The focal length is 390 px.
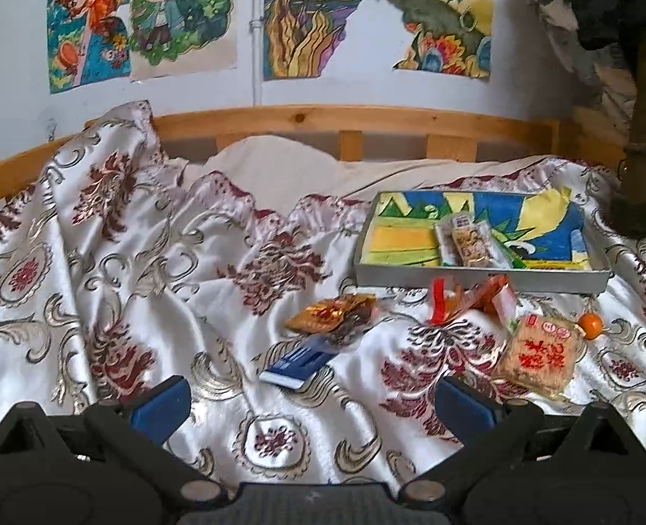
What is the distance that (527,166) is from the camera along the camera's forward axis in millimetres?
712

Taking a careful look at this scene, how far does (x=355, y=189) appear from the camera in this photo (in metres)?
0.712

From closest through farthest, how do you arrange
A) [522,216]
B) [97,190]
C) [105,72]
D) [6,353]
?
1. [6,353]
2. [97,190]
3. [522,216]
4. [105,72]

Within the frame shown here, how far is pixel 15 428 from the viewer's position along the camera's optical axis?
0.063 meters

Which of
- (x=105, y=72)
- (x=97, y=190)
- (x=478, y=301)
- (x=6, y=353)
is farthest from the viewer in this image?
(x=105, y=72)

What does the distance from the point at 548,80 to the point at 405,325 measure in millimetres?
809

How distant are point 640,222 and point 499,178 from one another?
1.033ft

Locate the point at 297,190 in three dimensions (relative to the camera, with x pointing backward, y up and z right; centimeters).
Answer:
(-70.3, 13.3, -4.6)

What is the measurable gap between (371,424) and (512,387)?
0.159 metres

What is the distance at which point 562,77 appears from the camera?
29.91 inches

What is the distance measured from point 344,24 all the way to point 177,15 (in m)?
0.378

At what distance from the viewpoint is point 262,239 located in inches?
24.37

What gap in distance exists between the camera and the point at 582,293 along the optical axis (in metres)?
0.433

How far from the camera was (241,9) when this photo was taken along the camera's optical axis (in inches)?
27.61

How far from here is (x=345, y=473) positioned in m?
0.242

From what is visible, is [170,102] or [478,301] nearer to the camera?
[478,301]

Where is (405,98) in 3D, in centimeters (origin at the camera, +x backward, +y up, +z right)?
(-80.7, 37.6, 18.9)

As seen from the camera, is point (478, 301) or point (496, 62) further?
point (496, 62)

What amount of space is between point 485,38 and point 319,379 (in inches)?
33.66

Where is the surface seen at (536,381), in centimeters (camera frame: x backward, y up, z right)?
(-31.5, -11.1, 20.7)

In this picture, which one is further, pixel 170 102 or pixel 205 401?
pixel 170 102

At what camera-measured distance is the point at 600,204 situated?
53.7 cm

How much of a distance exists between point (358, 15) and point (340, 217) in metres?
0.478
